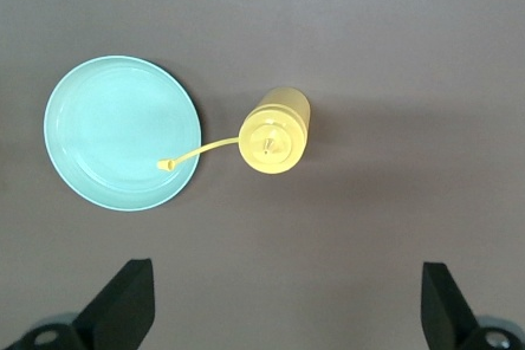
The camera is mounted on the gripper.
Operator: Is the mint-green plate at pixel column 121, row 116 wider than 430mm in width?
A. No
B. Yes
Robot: A. No
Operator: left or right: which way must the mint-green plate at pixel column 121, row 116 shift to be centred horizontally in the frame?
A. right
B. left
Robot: A. right
